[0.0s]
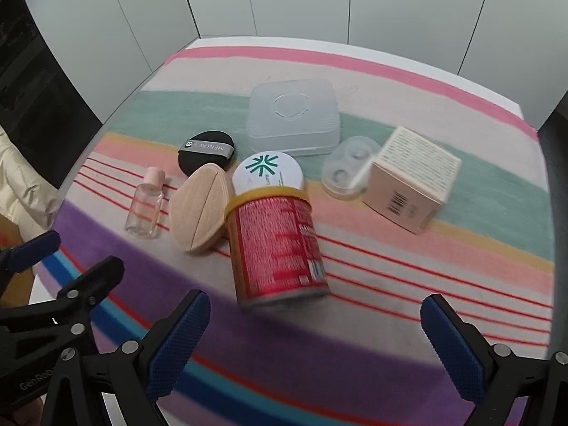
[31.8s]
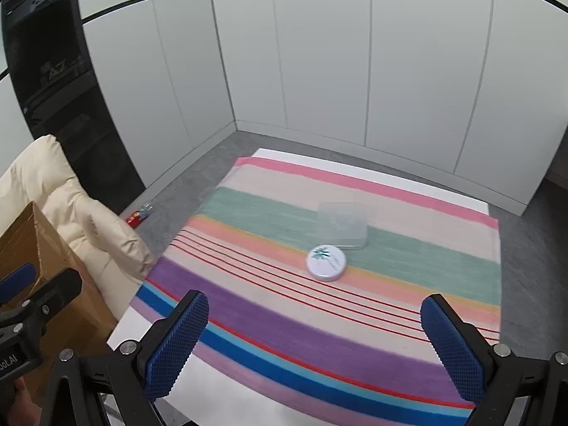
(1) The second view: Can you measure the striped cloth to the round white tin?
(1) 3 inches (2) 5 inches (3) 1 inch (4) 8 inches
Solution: (2) 5 inches
